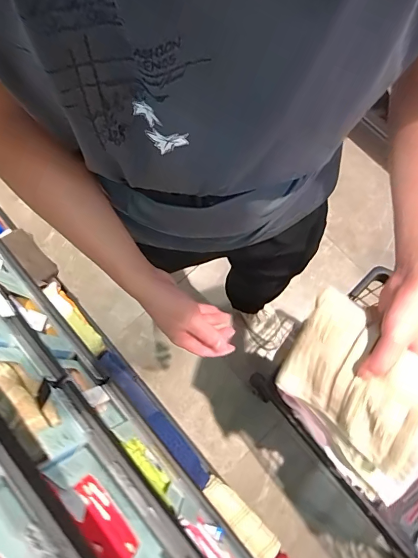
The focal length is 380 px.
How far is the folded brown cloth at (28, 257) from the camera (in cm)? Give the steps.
Opposite edges: (8, 229), (50, 283)
True size ≈ 20.5 cm
Size in pixels = √((50 − 8)² + (283 − 229)²) = 68 px
Distance = focal length × true size ÷ size in pixels = 380 × 20.5 ÷ 68 = 114.6 cm
